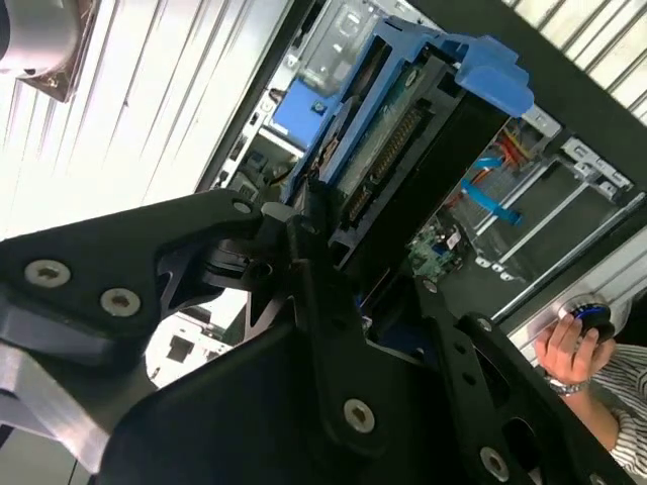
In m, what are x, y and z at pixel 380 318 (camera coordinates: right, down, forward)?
(0.019, 0.025, 0.127)

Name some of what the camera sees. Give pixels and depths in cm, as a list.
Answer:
- disk (404,152): 11.3 cm

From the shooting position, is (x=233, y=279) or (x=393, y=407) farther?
(x=233, y=279)

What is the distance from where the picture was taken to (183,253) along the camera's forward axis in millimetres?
91

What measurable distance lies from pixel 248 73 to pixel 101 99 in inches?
7.33

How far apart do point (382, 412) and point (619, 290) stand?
2.354 feet

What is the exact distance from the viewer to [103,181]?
0.548m

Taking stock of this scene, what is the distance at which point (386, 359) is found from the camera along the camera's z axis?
8.5 centimetres

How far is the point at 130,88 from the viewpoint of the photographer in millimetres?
480

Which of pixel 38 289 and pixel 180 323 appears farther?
pixel 180 323

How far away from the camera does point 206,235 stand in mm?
95

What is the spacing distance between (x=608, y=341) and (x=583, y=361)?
0.051m

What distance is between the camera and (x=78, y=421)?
0.060 metres

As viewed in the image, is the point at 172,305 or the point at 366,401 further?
the point at 172,305

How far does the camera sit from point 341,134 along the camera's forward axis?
177 millimetres

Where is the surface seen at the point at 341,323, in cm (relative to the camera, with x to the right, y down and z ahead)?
(0.4, 1.7, 8.2)

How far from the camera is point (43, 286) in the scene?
63mm

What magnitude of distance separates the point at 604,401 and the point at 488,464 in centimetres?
122.3
